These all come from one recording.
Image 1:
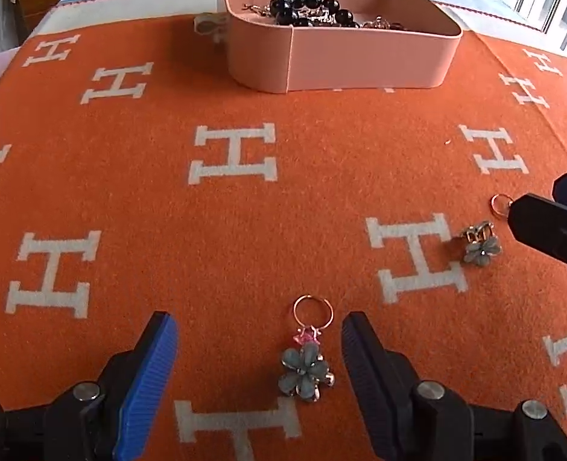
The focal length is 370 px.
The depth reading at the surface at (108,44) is 262 mm.
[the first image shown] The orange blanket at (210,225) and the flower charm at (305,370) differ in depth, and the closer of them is the flower charm.
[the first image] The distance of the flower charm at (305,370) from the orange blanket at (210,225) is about 81 mm.
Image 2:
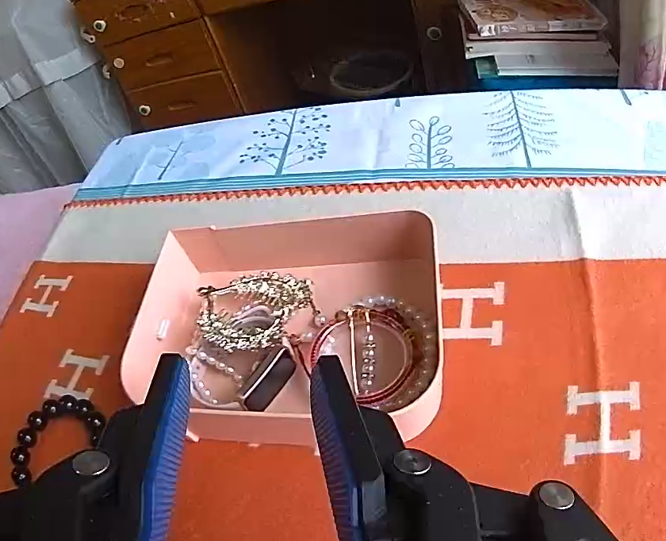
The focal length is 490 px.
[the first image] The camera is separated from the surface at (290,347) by 144 mm.
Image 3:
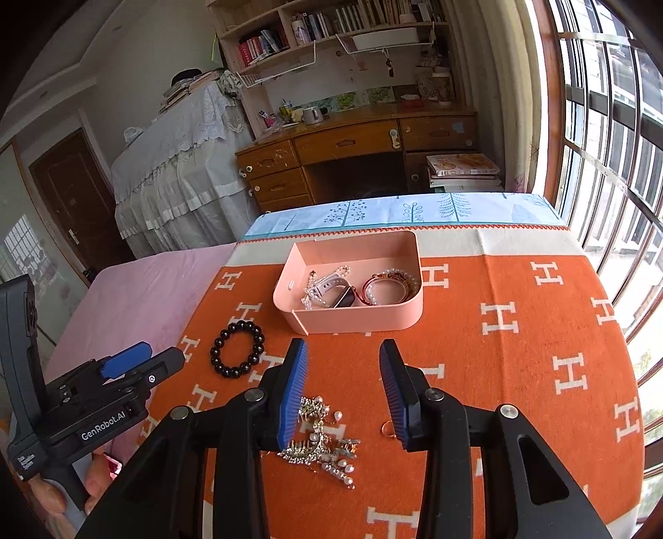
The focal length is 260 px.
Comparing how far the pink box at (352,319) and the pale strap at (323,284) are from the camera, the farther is the pale strap.
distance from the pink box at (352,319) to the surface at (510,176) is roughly 713 mm
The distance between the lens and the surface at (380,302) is 313 mm.
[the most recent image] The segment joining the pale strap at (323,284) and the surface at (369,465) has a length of 231 mm.
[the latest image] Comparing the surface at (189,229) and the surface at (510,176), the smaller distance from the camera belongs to the surface at (510,176).
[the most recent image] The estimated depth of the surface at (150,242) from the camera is 1591 mm.
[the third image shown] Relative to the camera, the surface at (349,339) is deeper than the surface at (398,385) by 210 mm.
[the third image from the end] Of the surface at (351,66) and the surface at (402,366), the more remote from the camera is the surface at (351,66).
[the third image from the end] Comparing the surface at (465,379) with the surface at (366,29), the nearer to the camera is the surface at (465,379).
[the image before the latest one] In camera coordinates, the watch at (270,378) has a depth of 270 mm.
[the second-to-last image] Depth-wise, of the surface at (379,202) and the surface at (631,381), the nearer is the surface at (631,381).
